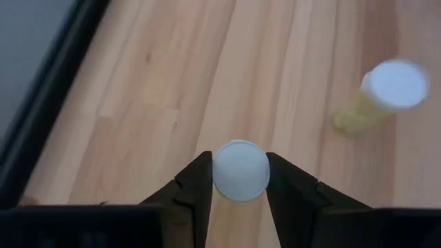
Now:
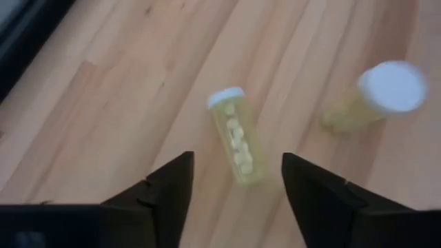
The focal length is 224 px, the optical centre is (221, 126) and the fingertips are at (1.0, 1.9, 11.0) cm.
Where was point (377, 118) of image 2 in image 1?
[387, 115]
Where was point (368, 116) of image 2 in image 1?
[377, 114]
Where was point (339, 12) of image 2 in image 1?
[323, 20]
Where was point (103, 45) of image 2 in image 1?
[113, 99]
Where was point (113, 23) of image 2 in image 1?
[118, 77]
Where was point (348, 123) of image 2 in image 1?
[360, 123]
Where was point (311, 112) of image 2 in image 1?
[322, 118]
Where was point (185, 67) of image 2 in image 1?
[193, 104]
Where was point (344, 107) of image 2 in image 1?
[352, 109]
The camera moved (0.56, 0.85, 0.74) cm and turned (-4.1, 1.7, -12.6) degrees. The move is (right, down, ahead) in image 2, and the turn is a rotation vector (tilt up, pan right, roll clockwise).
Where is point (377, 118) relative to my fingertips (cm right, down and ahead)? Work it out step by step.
In image 1: (387, 115)
Lens distortion: small
Corrected for the turn = (387, 115) rotated by (4.1, -1.7, 12.6) degrees = (377, 135)
Parallax in y = 135 − 118 = 17 px
Pixels from centre = 135 − 126 = 9 px
Depth = (focal length × move down − pixels from centre × move ahead) ÷ parallax = (224 × 0.85 − 9 × 0.74) ÷ 17 = (190.4 − 6.66) ÷ 17 = 183.74 ÷ 17 = 10.8 cm
Right of the camera = (x − centre x) × depth ÷ focal length = (377 − 221) × 10.8 ÷ 224 = 7.5 cm
Down from the camera = (y − centre y) × depth ÷ focal length = (118 − 126) × 10.8 ÷ 224 = -0.4 cm
From the fingertips = (right, down, depth) − fingertips = (7.5, -0.4, 10.8) − (1.0, 1.9, 11.0) = (6.5, -2.3, -0.2) cm
Between the fingers? no
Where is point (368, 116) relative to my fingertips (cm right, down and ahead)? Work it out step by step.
In image 1: (377, 114)
Lens distortion: small
Corrected for the turn = (377, 114) rotated by (4.1, -1.7, 12.6) degrees = (368, 131)
Parallax in y = 131 − 116 = 15 px
Pixels from centre = 131 − 126 = 5 px
Depth = (focal length × move down − pixels from centre × move ahead) ÷ parallax = (224 × 0.85 − 5 × 0.74) ÷ 15 = (190.4 − 3.7) ÷ 15 = 186.7 ÷ 15 = 12.4 cm
Right of the camera = (x − centre x) × depth ÷ focal length = (368 − 221) × 12.4 ÷ 224 = 8.1 cm
Down from the camera = (y − centre y) × depth ÷ focal length = (116 − 126) × 12.4 ÷ 224 = -0.6 cm
From the fingertips = (right, down, depth) − fingertips = (8.1, -0.6, 12.4) − (1.0, 1.9, 11.0) = (7.1, -2.5, 1.4) cm
Between the fingers? no
